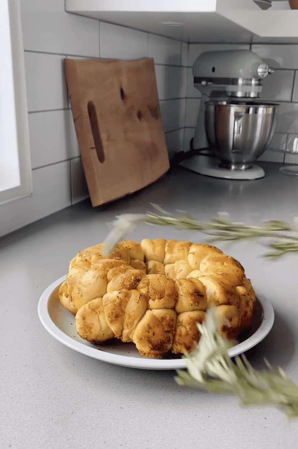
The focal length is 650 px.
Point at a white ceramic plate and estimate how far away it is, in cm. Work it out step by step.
Location: (120, 349)
Opposite edges: (45, 328), (259, 342)
Span in the image = sqrt((259 - 45)**2 + (342 - 328)**2) = 214 px
True span ~ 30.1 cm
Distance from the camera = focal length * true span / span in the image = 650 * 30.1 / 214 = 91.4 cm
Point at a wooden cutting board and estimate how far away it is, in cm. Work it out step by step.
Location: (116, 125)
Opposite edges: (106, 60), (127, 192)
Span in the image = sqrt((127 - 106)**2 + (192 - 60)**2) = 134 px
True span ~ 30.2 cm
Distance from the camera = focal length * true span / span in the image = 650 * 30.2 / 134 = 146.5 cm
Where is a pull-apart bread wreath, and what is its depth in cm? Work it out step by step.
Location: (155, 293)
Opposite edges: (59, 293), (254, 295)
Span in the image = sqrt((254 - 59)**2 + (295 - 293)**2) = 195 px
True span ~ 27.0 cm
Distance from the camera = focal length * true span / span in the image = 650 * 27.0 / 195 = 90.0 cm
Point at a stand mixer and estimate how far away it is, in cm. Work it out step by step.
Location: (229, 117)
Opposite edges: (228, 178), (233, 49)
Span in the image = sqrt((233 - 228)**2 + (178 - 49)**2) = 129 px
True span ~ 34.0 cm
Distance from the camera = focal length * true span / span in the image = 650 * 34.0 / 129 = 171.3 cm
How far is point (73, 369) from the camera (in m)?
0.92
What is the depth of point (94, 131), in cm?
141.7
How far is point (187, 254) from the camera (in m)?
0.96
